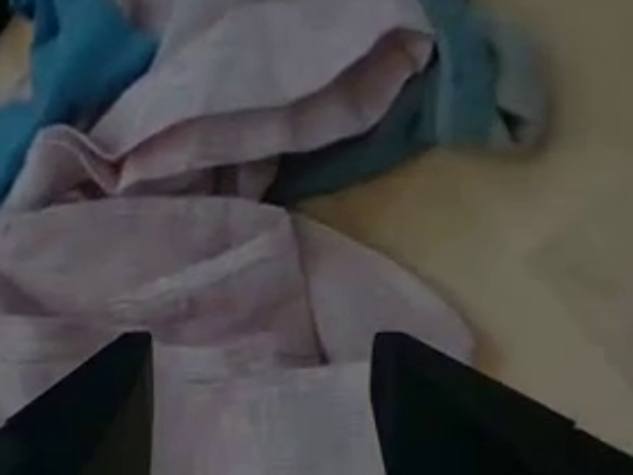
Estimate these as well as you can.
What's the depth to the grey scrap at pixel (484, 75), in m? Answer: approximately 0.257 m
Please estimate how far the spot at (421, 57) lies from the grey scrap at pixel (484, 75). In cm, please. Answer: approximately 2.4 cm
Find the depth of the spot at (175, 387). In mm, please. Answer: approximately 252 mm
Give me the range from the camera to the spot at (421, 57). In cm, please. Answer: approximately 26.8 cm
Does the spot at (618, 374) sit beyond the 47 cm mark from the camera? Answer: no
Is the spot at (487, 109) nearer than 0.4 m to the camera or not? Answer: yes
